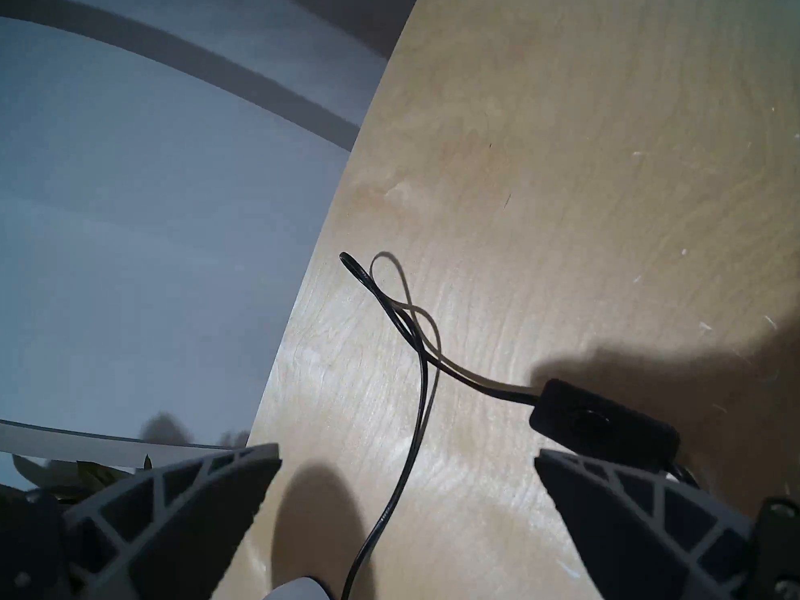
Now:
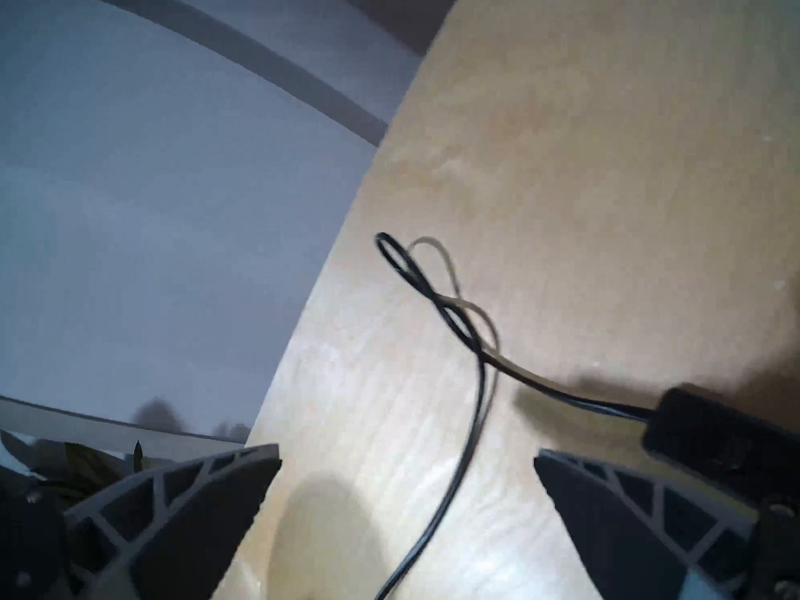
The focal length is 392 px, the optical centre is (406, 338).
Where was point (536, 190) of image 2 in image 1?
[463, 210]
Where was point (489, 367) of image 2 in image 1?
[429, 363]
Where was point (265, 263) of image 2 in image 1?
[257, 275]
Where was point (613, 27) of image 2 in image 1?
[525, 57]
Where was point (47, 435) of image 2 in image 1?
[59, 456]
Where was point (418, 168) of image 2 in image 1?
[376, 190]
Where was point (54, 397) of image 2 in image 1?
[62, 419]
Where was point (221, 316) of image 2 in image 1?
[219, 329]
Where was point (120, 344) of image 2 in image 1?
[123, 363]
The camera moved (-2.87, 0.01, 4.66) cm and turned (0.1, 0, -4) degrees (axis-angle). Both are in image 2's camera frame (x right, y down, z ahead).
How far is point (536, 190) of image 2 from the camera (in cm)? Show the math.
Match in image 1: (463, 210)
Lens distortion: small
Corrected for the turn = (463, 210) rotated by (-0.1, 0, 4) degrees = (472, 215)
Shift in x = 472 - 536 = -64 px
Pixels from centre = 472 - 406 = 66 px
Depth = (focal length · move right - pixels from centre · move ahead) / shift = (392 · (-2.87) - 66 · 4.66) / (-64) = (-1125.04 - 307.56) / (-64) = -1432.6 / (-64) = 22.4 cm
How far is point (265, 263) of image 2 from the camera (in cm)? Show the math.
Match in image 1: (257, 275)
Lens distortion: small
Corrected for the turn = (257, 275) rotated by (-0.1, 0, 4) degrees = (262, 265)
Shift in x = 262 - 265 = -3 px, too small to triangulate
Depth by eye ≈ 148.4 cm
